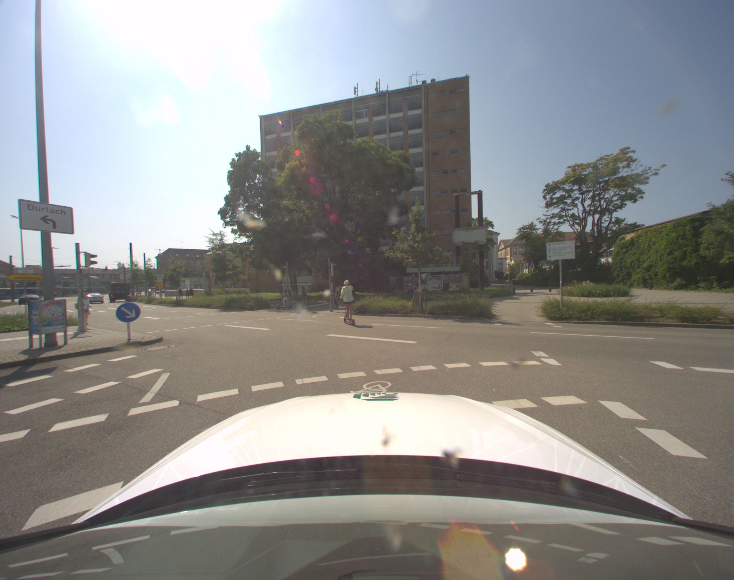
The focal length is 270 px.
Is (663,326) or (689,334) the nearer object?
(689,334)

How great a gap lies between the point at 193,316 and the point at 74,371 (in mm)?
13595

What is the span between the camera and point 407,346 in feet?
23.6

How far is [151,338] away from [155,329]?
3793 millimetres

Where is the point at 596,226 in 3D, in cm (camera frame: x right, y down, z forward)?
(2866, -784, 3508)

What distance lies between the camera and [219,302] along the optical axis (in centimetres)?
2424

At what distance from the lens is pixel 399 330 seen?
32.8ft

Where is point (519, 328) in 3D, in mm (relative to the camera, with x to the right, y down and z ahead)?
(5287, 1434, 9864)

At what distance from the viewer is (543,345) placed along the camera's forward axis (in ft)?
23.4

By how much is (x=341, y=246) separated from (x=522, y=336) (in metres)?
20.1

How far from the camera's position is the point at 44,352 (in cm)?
710

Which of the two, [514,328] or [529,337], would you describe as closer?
[529,337]

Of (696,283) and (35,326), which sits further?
(696,283)

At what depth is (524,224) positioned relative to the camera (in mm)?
45977

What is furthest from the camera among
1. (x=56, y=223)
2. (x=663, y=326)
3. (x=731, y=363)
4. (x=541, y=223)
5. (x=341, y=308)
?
(x=541, y=223)

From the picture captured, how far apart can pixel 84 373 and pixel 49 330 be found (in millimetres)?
10094

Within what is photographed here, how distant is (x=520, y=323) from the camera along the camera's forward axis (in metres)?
11.4

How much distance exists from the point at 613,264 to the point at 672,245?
742 centimetres

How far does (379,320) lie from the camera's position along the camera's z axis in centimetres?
1323

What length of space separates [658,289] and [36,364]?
37316 mm

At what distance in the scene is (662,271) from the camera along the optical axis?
23.6 metres

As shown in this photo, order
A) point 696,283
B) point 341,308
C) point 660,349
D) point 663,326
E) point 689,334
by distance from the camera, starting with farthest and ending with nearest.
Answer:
point 696,283 > point 341,308 > point 663,326 > point 689,334 > point 660,349

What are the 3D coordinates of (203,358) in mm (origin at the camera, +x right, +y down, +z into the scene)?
(-3858, 1581, 6289)
